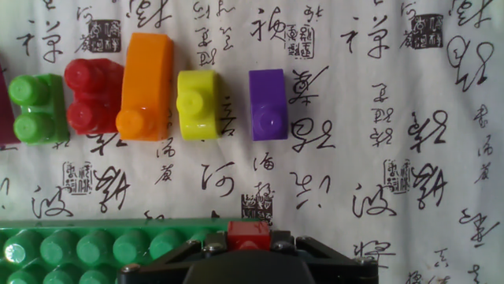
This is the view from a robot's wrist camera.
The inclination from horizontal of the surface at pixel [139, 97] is 11 degrees.
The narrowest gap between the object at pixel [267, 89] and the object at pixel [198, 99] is 2.7 centimeters.
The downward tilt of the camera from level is 87 degrees.
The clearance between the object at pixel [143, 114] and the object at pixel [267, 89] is 7.0 centimeters.
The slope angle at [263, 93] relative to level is 27 degrees.
